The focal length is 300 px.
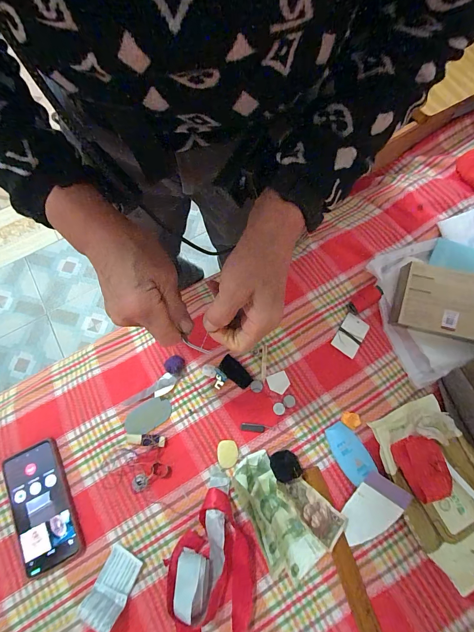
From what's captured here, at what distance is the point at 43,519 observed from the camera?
41.7 centimetres

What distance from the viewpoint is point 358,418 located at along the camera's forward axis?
45.6cm

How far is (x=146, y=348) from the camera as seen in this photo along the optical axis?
512 mm

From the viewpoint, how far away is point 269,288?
25.5 cm

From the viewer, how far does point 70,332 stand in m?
1.179

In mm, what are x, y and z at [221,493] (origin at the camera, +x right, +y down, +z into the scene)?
(-21, 247, 416)

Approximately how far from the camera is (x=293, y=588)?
1.302ft

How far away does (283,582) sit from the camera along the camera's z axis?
15.74 inches

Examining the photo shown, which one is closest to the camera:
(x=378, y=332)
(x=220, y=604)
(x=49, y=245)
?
(x=220, y=604)

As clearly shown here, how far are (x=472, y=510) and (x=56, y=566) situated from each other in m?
0.571

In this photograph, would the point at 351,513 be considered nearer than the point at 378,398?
Yes

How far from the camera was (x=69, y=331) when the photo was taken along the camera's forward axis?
46.51 inches

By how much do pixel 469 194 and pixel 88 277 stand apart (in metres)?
1.256

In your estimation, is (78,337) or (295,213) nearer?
(295,213)

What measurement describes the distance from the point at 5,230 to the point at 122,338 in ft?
4.125

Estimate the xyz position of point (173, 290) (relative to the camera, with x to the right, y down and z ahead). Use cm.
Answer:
(-5.9, -2.4, 27.7)

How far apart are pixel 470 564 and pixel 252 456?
0.998 ft

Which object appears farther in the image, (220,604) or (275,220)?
(220,604)

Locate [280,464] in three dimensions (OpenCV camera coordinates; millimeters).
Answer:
(62, 213, 426)

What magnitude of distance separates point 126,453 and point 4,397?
0.255m

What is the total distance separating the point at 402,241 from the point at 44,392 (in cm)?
67.6

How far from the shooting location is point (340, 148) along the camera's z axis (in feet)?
0.793

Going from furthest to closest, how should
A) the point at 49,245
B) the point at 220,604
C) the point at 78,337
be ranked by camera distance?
the point at 49,245 → the point at 78,337 → the point at 220,604
